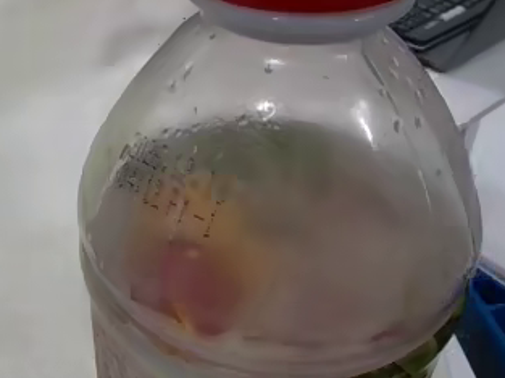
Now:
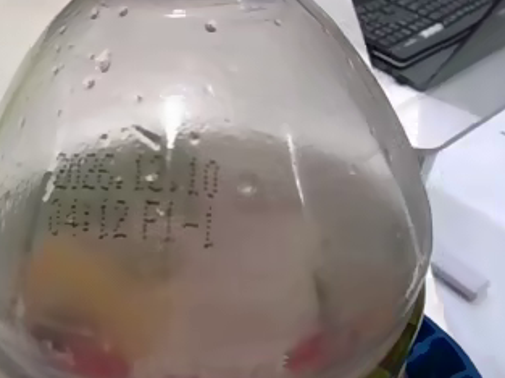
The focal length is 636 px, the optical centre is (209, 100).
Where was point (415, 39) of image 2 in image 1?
[435, 22]
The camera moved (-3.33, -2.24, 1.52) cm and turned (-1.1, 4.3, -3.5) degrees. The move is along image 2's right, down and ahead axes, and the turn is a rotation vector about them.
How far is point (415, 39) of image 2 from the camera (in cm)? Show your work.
In image 1: (435, 22)
Lens distortion: small
With the camera's turn undone = (435, 22) rotated by (1.1, -4.3, 3.5) degrees = (388, 24)
Shift in x = 388 - 415 = -27 px
Pixels from centre = 388 - 209 = 179 px
Depth = (focal length · move right - pixels from centre · move ahead) / shift = (636 · (-3.33) - 179 · 1.52) / (-27) = (-2117.88 - 272.08) / (-27) = -2389.96 / (-27) = 88.5 cm
